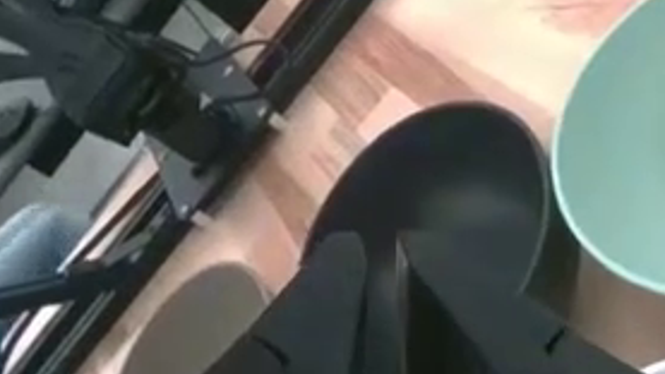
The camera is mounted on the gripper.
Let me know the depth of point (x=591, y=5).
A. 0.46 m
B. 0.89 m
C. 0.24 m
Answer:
A.
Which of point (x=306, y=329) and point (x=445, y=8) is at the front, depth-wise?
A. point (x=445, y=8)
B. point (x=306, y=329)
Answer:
B.
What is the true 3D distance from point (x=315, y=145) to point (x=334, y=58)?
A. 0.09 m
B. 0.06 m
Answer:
A.
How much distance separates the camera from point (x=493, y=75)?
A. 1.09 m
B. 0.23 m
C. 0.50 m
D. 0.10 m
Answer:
C.
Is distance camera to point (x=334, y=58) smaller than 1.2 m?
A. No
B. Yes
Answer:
B.
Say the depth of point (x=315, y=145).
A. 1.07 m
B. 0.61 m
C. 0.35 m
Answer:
B.
